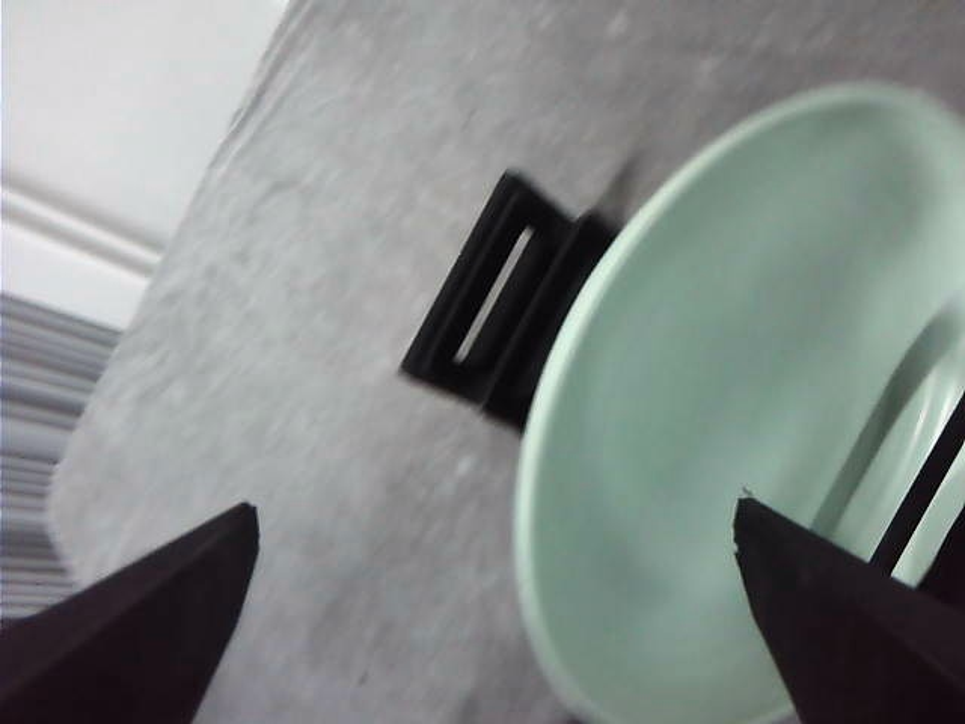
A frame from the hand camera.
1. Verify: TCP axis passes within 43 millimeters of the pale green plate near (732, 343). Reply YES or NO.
NO
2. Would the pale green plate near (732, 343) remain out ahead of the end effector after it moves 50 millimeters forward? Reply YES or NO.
YES
